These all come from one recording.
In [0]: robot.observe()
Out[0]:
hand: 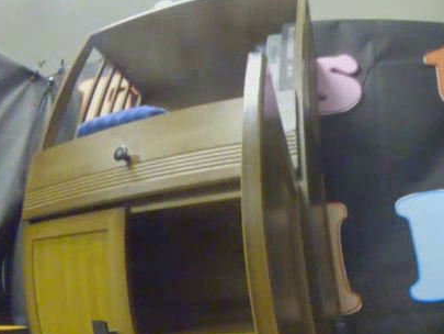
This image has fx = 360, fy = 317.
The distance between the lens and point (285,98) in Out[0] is 20 inches.
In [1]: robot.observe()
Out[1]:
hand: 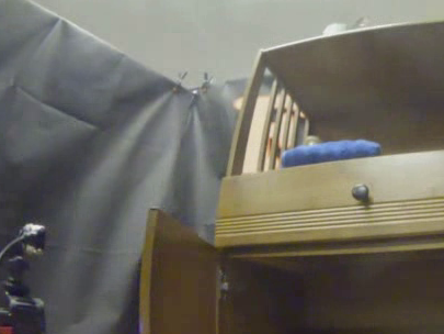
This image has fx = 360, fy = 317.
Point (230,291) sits 21 inches from the camera.
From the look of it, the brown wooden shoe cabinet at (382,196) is 18 inches from the camera.
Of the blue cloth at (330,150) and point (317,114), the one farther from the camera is point (317,114).
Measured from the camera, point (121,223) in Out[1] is 33 inches away.
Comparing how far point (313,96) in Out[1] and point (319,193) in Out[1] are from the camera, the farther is point (313,96) in Out[1].
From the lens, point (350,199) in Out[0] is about 31 inches away.
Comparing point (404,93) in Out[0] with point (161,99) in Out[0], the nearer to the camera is point (404,93) in Out[0].
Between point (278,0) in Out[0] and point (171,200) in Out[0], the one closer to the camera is point (171,200) in Out[0].
